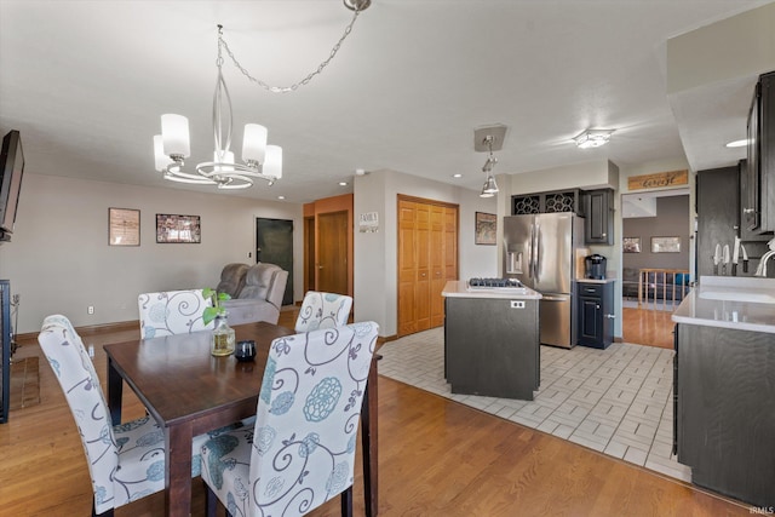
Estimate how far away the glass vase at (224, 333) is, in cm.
172.7
